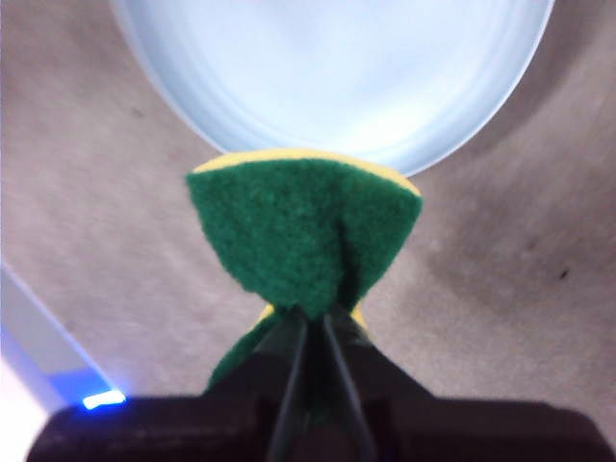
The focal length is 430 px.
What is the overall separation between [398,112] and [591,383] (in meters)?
0.197

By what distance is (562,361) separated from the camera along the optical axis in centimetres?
25.5

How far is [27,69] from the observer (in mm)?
333

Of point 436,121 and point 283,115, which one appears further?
point 283,115

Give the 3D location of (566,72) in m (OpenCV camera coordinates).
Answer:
(0.152, -0.096, 0.265)

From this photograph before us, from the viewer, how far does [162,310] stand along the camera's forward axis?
11.87 inches

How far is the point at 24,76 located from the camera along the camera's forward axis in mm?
334

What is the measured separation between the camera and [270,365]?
9.1 centimetres

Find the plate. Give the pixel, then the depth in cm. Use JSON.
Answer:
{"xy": [337, 78], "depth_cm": 28.6}

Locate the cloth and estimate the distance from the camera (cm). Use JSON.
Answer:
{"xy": [303, 236], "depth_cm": 12.4}

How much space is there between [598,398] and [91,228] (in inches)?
13.59

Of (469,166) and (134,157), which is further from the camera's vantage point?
(134,157)

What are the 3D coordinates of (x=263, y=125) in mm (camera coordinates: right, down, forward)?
(-36, -71, 294)

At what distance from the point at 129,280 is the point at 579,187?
0.978ft

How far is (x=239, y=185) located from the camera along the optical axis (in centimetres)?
12.6

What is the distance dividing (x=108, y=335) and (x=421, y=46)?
286mm

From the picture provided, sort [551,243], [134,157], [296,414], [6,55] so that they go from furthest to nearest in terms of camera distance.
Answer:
1. [6,55]
2. [134,157]
3. [551,243]
4. [296,414]

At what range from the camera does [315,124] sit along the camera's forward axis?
0.943 ft

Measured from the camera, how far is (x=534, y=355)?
25.8 centimetres
